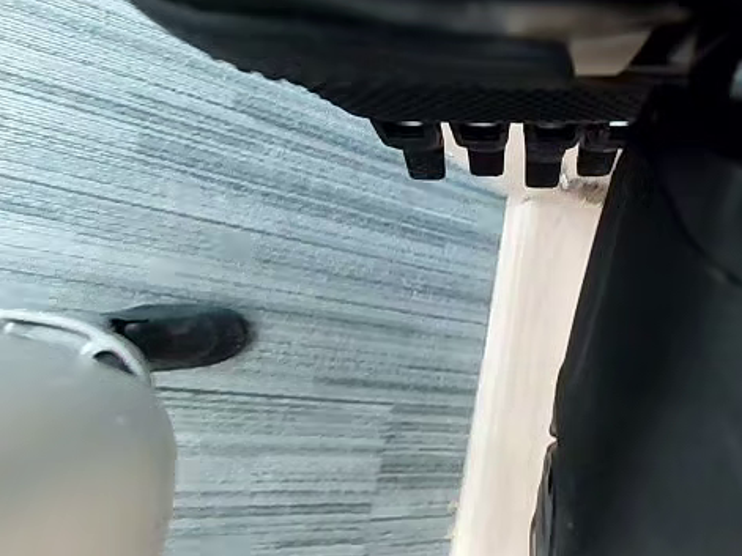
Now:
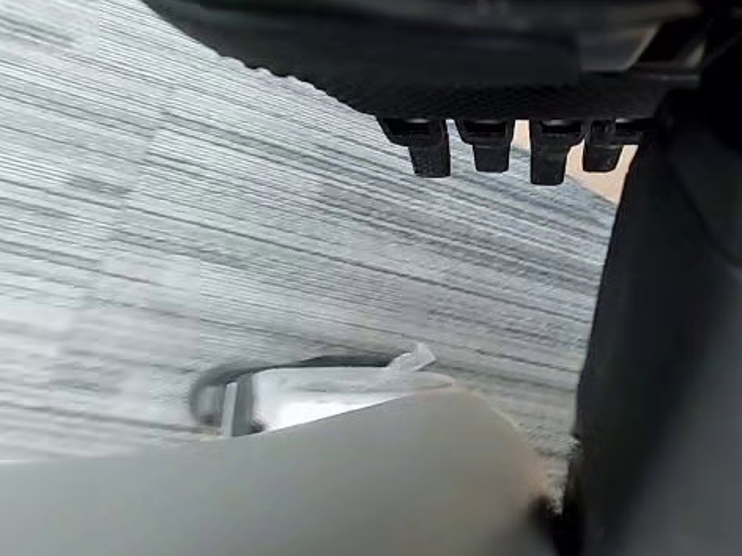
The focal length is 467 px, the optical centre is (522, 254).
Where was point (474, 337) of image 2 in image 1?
[314, 285]
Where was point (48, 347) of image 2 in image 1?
out of view
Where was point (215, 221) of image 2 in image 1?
[22, 172]
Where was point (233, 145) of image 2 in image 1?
[37, 94]
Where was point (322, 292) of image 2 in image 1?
[145, 242]
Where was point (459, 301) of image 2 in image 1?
[296, 251]
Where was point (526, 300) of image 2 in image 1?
[368, 248]
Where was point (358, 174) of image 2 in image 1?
[180, 124]
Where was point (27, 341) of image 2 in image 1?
out of view
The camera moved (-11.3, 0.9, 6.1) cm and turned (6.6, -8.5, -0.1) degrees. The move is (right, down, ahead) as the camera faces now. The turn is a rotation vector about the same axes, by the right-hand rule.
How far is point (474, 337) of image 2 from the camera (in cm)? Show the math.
Same point in image 1: (314, 285)
Lens distortion: small
Corrected for the turn = (314, 285) rotated by (-6.6, 8.5, 0.1) degrees = (390, 336)
Disparity in x = 390 - 474 = -84 px
Pixels from centre = 390 - 522 = -132 px
Depth = (focal length * move right - pixels from centre * move ahead) / disparity = (467 * (-11.3) - (-132) * 6.1) / (-84) = (-5277.1 - (-805.2)) / (-84) = -4471.9 / (-84) = 53.2 cm
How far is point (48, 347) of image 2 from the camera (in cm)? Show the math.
Same point in image 1: out of view, so can't triangulate
Depth by eye ~ 38.5 cm
